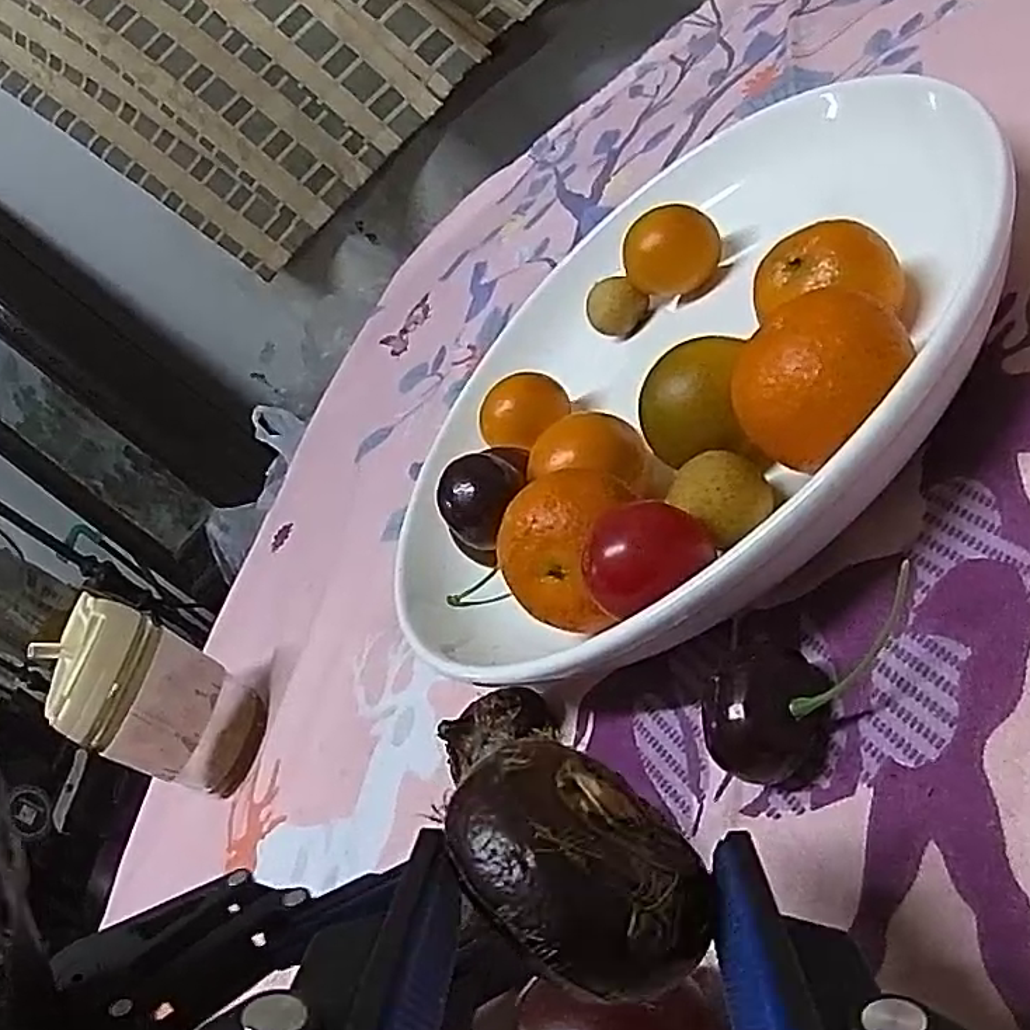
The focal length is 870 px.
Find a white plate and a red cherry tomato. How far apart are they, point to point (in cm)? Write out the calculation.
White plate: pixel (905, 153), depth ~ 23.8 cm
Red cherry tomato: pixel (649, 546), depth ~ 19.7 cm
Difference across the image ~ 16.5 cm
Depth difference = 23.8 - 19.7 = 4.1 cm
Total distance = sqrt(difference across the image**2 + depth difference**2) = sqrt(16.5**2 + 4.1**2) = 17.0 cm
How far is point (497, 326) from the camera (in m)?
0.489
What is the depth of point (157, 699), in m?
0.416
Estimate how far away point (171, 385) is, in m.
1.559
